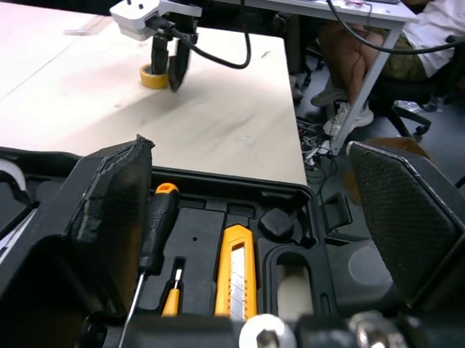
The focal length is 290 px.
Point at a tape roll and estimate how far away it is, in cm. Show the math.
Pixel: (152, 81)
Endpoints: (139, 71), (166, 86)
Size in the image = √((166 − 139)² + (86 − 71)²) = 31 px
Real size ≈ 4.3 cm
Distance = focal length × real size / size in the image = 290 × 4.3 / 31 = 40.2 cm
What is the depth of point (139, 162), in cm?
8.2
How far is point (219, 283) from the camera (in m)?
0.202
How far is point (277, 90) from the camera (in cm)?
48.0
